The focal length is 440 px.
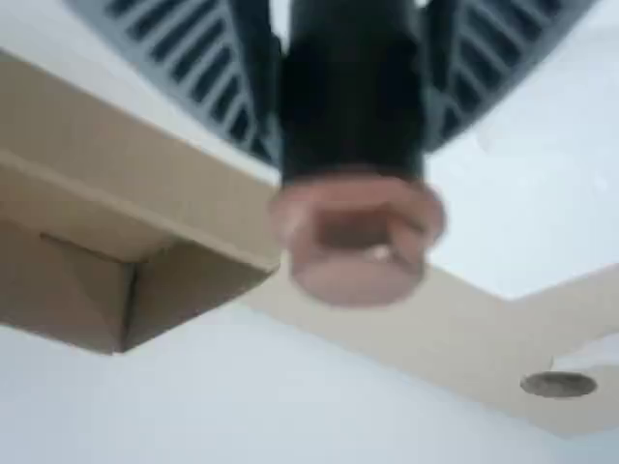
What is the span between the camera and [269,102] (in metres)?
0.137

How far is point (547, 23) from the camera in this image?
0.310 feet

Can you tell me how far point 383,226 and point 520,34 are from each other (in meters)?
0.054

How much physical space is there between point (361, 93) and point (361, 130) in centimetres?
1.2

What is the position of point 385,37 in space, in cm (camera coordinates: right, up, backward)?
(2.3, 5.3, -12.5)

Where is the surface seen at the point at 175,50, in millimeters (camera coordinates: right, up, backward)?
(-30, 40, -102)

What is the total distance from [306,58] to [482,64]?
0.163ft

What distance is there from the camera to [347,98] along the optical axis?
12.1 cm

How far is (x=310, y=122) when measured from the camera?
0.124 meters

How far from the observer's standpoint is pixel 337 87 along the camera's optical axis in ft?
0.404

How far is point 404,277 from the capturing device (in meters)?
0.113

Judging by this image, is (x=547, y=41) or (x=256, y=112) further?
(x=256, y=112)

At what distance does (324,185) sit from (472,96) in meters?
0.049

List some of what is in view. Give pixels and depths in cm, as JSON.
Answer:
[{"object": "black sleeve", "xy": [353, 87], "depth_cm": 12.2}]

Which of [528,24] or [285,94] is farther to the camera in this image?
[285,94]

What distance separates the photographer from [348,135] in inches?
4.63

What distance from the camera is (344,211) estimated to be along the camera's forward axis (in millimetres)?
117
